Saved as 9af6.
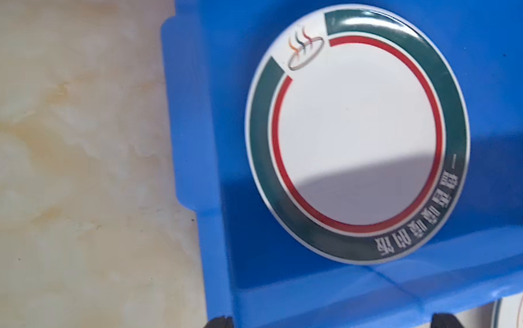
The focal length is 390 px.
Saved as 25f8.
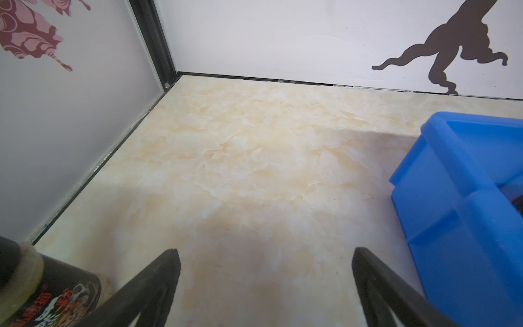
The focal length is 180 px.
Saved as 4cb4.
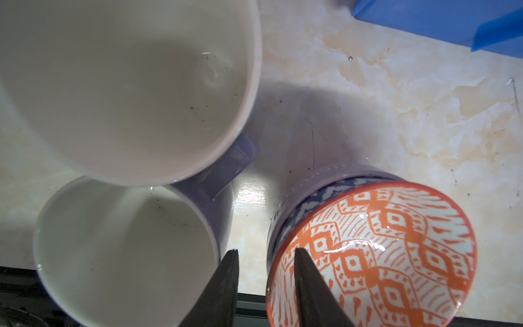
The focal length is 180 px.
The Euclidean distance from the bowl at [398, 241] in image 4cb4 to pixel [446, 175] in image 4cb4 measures 9.8 centimeters.
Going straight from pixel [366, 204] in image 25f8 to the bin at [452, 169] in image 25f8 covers 9.5 centimeters.
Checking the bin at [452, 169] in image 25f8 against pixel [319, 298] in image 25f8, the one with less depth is the bin at [452, 169] in image 25f8.
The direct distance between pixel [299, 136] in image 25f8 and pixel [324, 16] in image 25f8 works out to 23.7 centimeters.
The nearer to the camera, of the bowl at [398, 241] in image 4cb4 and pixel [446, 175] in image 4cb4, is the bowl at [398, 241] in image 4cb4.
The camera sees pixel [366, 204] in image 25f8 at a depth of 20.9 centimeters.
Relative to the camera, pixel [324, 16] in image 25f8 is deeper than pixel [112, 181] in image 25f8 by 12.0 centimeters.
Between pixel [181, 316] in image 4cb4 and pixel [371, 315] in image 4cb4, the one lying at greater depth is pixel [371, 315] in image 4cb4.
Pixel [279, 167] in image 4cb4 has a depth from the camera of 17.0 centimeters.
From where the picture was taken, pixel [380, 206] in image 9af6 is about 29.1 centimeters away.
